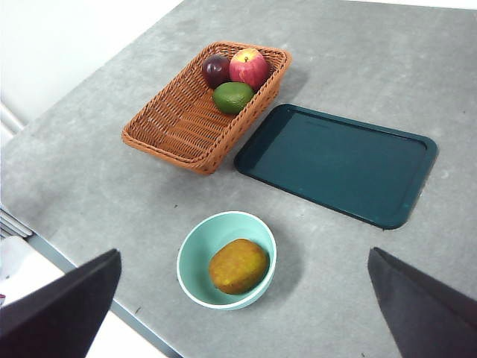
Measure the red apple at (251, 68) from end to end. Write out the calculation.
Actual size ~ 6.9 cm
Opposite edges: (232, 59), (268, 76)
Size in the image = sqrt((268 - 232)**2 + (76 - 59)**2) = 40 px
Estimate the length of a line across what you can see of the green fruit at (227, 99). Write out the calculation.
Actual size ~ 6.2 cm
Opposite edges: (218, 109), (244, 83)
Size in the image = sqrt((244 - 218)**2 + (109 - 83)**2) = 37 px
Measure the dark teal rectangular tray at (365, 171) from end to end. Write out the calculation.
Actual size ~ 26.7 cm
Opposite edges: (258, 127), (420, 188)
Size in the image = sqrt((420 - 258)**2 + (188 - 127)**2) = 173 px
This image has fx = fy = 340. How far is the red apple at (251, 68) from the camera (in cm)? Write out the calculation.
Distance = focal length * actual size / size in the image = 340 * 6.9 / 40 = 58.6 cm
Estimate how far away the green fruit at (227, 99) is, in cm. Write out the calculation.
Distance = focal length * actual size / size in the image = 340 * 6.2 / 37 = 57.0 cm
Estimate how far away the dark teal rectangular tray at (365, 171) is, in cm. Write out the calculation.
Distance = focal length * actual size / size in the image = 340 * 26.7 / 173 = 52.5 cm
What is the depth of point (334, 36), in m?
0.700
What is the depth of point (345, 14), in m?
0.742
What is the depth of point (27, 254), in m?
0.537
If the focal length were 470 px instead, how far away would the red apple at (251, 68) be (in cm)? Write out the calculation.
Distance = focal length * actual size / size in the image = 470 * 6.9 / 40 = 81.1 cm
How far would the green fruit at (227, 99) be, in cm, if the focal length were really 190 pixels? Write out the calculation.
Distance = focal length * actual size / size in the image = 190 * 6.2 / 37 = 31.8 cm
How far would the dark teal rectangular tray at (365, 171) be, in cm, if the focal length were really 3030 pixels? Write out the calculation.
Distance = focal length * actual size / size in the image = 3030 * 26.7 / 173 = 467.6 cm
